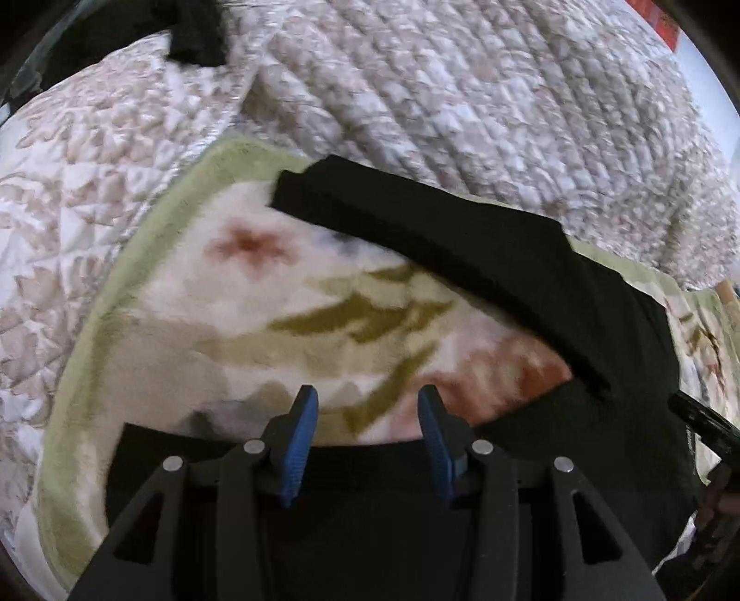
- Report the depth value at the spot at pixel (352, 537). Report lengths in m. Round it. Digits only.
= 0.11
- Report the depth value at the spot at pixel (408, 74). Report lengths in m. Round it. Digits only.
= 0.24
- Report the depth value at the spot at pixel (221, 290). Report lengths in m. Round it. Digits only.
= 0.17
